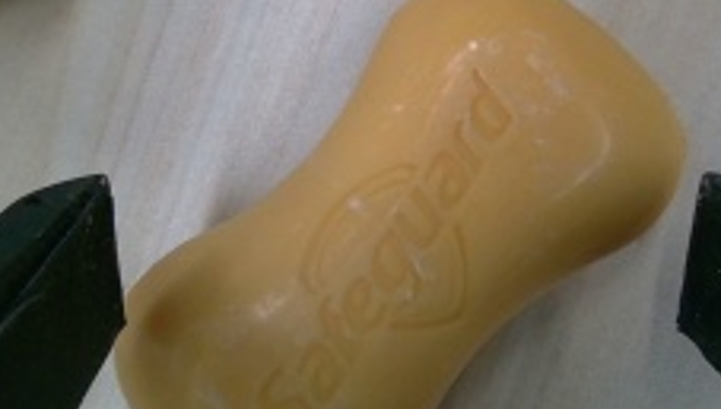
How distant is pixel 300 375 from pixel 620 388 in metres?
0.060

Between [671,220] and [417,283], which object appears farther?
[671,220]

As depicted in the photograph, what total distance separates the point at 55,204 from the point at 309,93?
2.29 inches

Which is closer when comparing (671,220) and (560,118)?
(560,118)

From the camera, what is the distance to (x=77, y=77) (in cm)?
12.9

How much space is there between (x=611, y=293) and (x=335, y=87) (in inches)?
2.42

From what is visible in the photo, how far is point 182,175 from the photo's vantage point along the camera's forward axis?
12.8cm

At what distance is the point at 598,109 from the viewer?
99 mm

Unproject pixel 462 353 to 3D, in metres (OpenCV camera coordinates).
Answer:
(0.015, 0.022, 0.103)

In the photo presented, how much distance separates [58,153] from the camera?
0.424 ft

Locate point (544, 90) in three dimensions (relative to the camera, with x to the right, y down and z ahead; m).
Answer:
(0.026, -0.016, 0.099)

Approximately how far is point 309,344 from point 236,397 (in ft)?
0.043

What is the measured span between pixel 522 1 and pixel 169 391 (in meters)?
0.078

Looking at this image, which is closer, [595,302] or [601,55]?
[601,55]

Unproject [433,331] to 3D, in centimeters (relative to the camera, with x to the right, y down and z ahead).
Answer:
(1.0, 1.8, 9.9)

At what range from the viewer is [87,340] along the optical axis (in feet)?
0.270

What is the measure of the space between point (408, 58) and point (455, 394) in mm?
60

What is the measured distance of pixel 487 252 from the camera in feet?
0.325

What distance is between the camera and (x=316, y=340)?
9.8 centimetres

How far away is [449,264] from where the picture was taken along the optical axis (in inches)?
3.88

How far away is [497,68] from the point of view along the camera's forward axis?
0.326 feet
